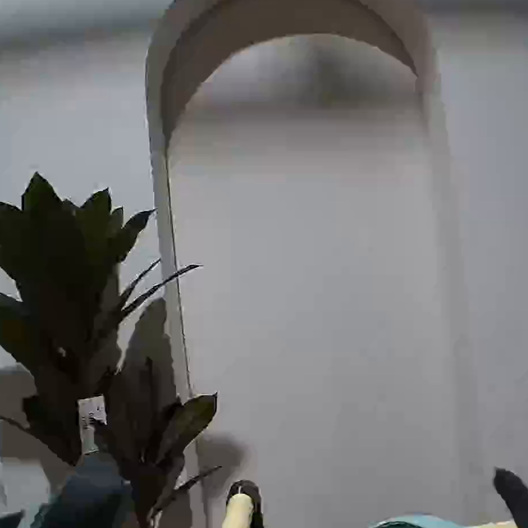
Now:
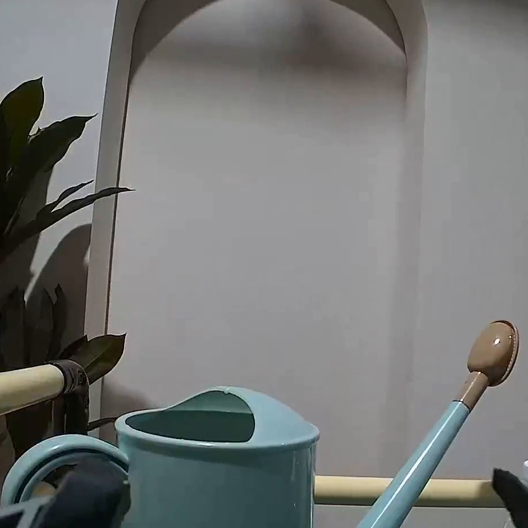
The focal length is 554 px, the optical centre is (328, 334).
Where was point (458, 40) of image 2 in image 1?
[467, 56]
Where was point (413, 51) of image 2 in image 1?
[424, 72]
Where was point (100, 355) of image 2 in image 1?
[195, 416]
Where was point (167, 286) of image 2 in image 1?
[236, 334]
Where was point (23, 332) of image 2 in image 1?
[125, 407]
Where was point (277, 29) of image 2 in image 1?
[294, 75]
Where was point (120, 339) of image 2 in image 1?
[212, 399]
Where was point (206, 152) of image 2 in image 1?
[249, 204]
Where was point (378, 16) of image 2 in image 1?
[384, 42]
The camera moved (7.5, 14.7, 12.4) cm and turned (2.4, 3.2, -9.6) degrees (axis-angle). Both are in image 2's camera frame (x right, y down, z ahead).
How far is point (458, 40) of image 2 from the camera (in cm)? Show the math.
Same point in image 1: (467, 56)
Lens distortion: too large to triangulate
Depth ≈ 142.5 cm
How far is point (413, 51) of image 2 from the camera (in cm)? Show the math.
Same point in image 1: (424, 72)
Lens distortion: too large to triangulate
Depth ≈ 152.9 cm
